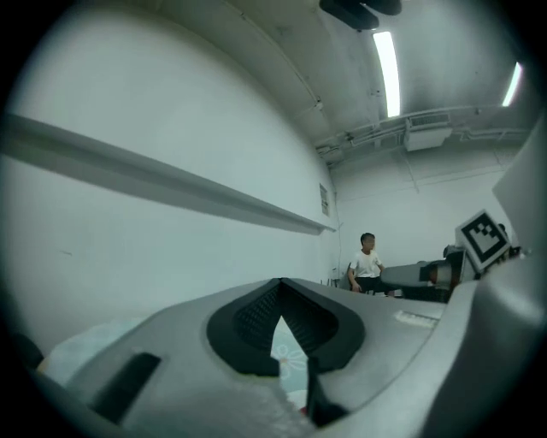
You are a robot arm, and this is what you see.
What is the distance between the camera and the point at (166, 169)?
a: 3.5 ft b: 1.8 ft
b
Tell me how far into the scene the point at (351, 210) sits, measured from the camera.
a: 3.8 ft b: 8.1 ft
b
what is distance of the point at (370, 178) to the camera
a: 3.7 ft b: 7.5 ft
b
